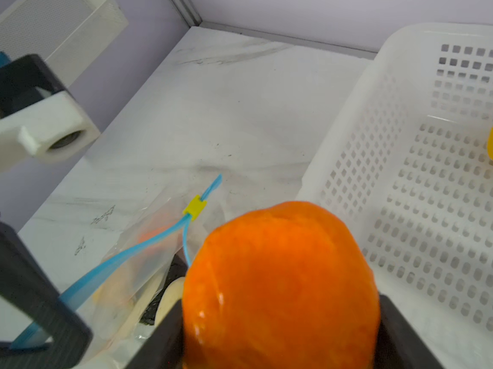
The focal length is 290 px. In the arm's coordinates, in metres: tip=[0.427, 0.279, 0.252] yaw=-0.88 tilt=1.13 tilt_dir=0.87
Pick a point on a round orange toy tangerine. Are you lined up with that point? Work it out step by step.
Round orange toy tangerine: pixel (280, 297)
Spot straight below the gripper: (276, 311)
Gap right in the picture ≈ 0.009 m
Gap up in the picture ≈ 0.000 m
Picture right, in the arm's axes = (cos(yaw), sin(yaw)) = (cos(-0.88), sin(-0.88)) = (0.637, -0.771)
Picture up, in the arm's axes = (-sin(yaw), cos(yaw)) = (0.771, 0.637)
Move = gap right × picture right + gap up × picture up = 0.009 × (0.637, -0.771) + 0.000 × (0.771, 0.637) = (0.006, -0.007) m
Target = tip + move = (0.427, 0.279) + (0.006, -0.007) = (0.433, 0.272) m
Length of the move = √(0.006² + (-0.007)²) = 0.009 m
Lined up (within 0.02 m)? 0.009 < 0.02, so yes
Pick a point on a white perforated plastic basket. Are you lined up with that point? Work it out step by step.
White perforated plastic basket: pixel (357, 147)
Spot straight below the gripper: (276, 311)
Gap right in the picture ≈ 0.032 m
Gap up in the picture ≈ 0.153 m
Picture right, in the arm's axes = (cos(yaw), sin(yaw)) = (cos(-0.88), sin(-0.88)) = (0.637, -0.771)
Picture up, in the arm's axes = (-sin(yaw), cos(yaw)) = (0.771, 0.637)
Move = gap right × picture right + gap up × picture up = 0.032 × (0.637, -0.771) + 0.153 × (0.771, 0.637) = (0.138, 0.073) m
Target = tip + move = (0.427, 0.279) + (0.138, 0.073) = (0.565, 0.352) m
Length of the move = √(0.138² + 0.073²) = 0.156 m
Lined up (within 0.02 m)? 0.156 ≥ 0.02, so no
